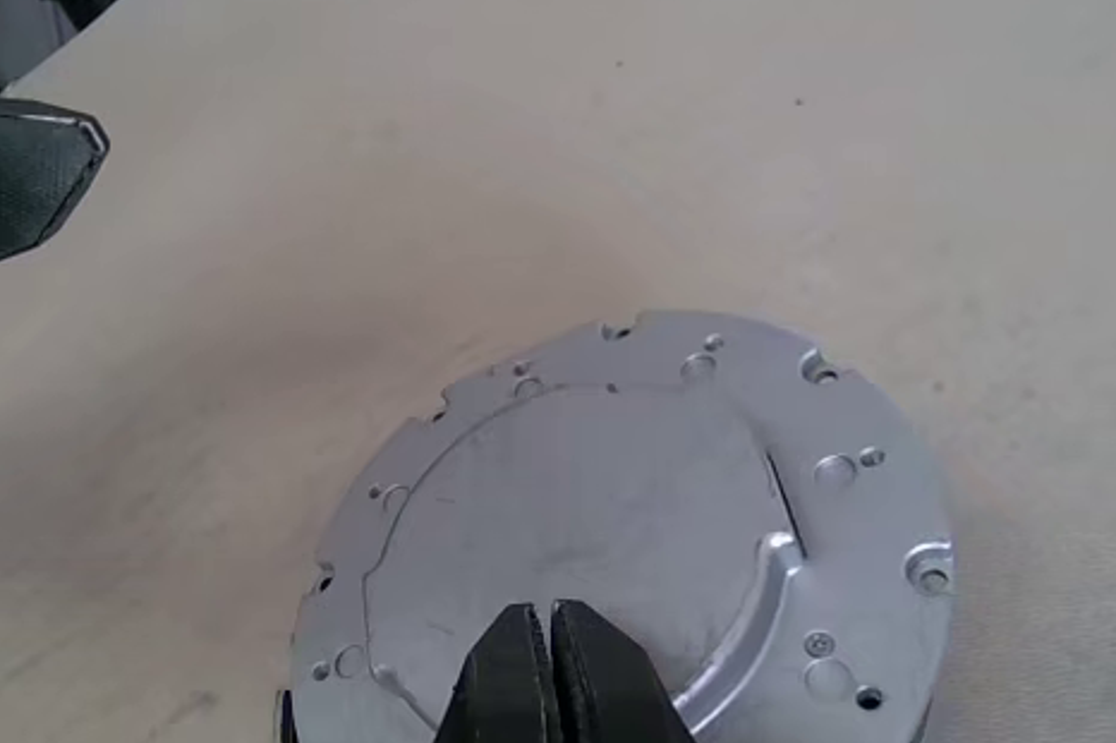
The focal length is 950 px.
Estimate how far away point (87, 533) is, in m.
0.234
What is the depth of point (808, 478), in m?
0.107
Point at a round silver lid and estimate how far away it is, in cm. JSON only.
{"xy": [681, 473], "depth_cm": 11.1}
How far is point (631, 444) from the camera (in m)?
0.116
